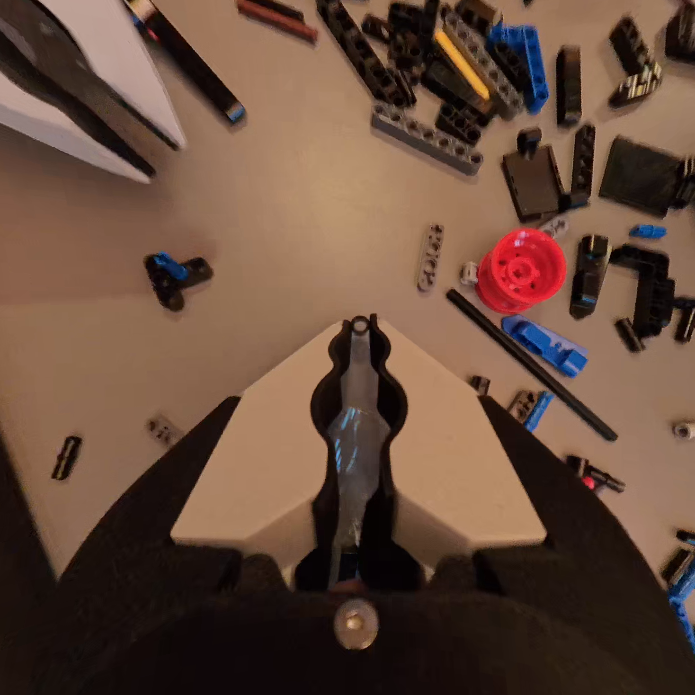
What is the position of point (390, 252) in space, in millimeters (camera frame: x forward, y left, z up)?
(173, -20, 43)

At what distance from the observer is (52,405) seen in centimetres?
15.7

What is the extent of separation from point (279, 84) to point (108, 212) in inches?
3.81

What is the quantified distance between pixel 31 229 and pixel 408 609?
203 millimetres

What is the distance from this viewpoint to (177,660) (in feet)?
0.149

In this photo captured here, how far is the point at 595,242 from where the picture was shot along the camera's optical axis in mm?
167

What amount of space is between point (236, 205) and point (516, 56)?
148 mm

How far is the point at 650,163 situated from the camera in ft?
0.590

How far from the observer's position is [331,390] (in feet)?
0.331

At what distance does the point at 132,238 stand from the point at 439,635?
0.593 feet

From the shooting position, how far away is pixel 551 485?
0.231 feet

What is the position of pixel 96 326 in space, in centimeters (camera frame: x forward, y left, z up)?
(16.3, 10.4, 0.8)

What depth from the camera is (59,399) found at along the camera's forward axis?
15.7 cm

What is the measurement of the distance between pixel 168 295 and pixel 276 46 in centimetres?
12.9

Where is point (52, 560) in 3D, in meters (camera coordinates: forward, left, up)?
(0.147, 0.113, -0.082)

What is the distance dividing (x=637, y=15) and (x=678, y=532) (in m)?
0.252

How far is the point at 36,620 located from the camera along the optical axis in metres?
0.134

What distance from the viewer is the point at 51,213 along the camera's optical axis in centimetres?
17.0
